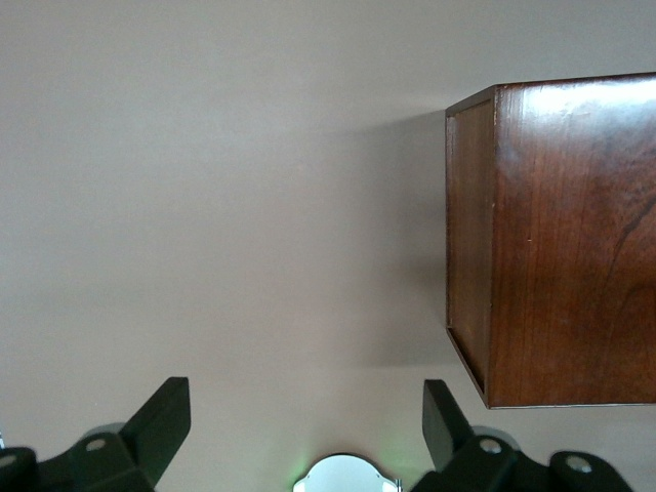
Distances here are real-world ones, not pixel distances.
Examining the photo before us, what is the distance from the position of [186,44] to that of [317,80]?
0.645 feet

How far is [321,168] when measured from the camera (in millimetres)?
600

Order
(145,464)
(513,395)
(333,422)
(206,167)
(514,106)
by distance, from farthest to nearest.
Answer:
(333,422), (206,167), (513,395), (514,106), (145,464)

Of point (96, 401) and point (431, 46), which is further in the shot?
point (96, 401)

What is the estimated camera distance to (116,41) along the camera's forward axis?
573 millimetres

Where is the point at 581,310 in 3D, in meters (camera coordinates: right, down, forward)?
(0.261, 0.062, 0.411)

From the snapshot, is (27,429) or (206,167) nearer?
(206,167)

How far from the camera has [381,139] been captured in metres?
0.586

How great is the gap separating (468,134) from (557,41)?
0.748ft

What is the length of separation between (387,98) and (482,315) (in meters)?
0.330

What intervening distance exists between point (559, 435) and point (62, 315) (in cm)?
88.1

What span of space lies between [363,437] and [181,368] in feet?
1.117

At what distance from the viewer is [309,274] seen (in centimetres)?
63.8

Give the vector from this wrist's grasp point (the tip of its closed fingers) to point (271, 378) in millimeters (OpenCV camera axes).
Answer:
(-93, 159, 519)

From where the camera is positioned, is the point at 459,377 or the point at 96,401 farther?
the point at 96,401

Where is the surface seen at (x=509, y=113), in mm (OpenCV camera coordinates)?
(169, -129, 372)

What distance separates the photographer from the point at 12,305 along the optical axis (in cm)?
67.7

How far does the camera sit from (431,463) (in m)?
0.705

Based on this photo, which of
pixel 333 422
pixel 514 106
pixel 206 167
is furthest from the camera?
pixel 333 422

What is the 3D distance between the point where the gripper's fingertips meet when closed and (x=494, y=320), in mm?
315

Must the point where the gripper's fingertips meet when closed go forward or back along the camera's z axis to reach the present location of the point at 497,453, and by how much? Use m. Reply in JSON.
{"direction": "back", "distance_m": 0.063}

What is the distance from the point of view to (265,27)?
559 mm

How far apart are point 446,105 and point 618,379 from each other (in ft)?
1.328

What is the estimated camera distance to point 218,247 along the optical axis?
63.6 centimetres

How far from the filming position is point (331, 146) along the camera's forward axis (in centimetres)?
59.1

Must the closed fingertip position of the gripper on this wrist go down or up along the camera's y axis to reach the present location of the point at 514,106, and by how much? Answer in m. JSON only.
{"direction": "up", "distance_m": 0.198}

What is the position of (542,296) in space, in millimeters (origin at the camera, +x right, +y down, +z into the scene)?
(220, 48, 411)
